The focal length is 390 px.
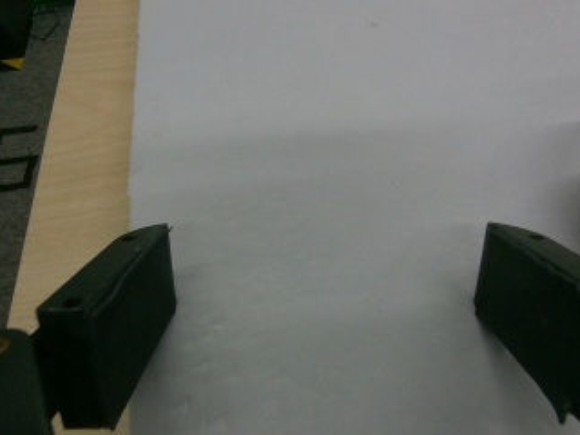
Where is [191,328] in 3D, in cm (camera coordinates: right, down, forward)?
(-2.2, 2.5, 8.9)

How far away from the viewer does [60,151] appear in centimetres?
15.3

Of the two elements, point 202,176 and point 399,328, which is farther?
point 202,176

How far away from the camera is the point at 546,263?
7.0cm

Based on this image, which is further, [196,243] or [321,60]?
[321,60]

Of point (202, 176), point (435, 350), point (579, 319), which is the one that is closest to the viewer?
point (579, 319)

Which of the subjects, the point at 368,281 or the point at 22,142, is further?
the point at 22,142

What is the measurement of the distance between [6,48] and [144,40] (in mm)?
1247

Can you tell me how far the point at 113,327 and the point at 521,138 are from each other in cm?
12.0

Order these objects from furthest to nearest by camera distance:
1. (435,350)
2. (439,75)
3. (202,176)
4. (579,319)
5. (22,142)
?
(22,142), (439,75), (202,176), (435,350), (579,319)

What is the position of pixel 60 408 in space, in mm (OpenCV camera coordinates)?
(-38, 32, 65)

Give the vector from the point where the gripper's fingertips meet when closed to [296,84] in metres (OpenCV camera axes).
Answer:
(-0.008, -0.054, 0.024)

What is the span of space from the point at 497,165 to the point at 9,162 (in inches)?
43.32

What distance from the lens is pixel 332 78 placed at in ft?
0.45

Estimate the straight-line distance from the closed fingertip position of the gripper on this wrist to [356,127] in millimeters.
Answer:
38

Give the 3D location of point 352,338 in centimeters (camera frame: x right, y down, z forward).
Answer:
(1.4, 2.7, 8.7)

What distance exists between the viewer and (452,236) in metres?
0.10

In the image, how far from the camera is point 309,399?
3.19 inches

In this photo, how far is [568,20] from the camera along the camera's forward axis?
0.16 metres

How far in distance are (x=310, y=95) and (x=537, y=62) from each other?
0.292ft

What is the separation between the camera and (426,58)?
147 millimetres

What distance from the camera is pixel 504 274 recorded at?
8.0cm

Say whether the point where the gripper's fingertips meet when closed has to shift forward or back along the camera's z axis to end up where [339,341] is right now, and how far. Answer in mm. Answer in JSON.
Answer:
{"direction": "back", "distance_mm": 27}

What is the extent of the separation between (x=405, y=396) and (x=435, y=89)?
0.10m

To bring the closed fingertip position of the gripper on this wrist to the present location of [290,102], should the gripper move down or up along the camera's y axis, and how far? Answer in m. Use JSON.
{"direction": "up", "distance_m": 0.046}

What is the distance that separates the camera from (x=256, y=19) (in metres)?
0.16

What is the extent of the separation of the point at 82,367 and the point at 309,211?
2.39 inches
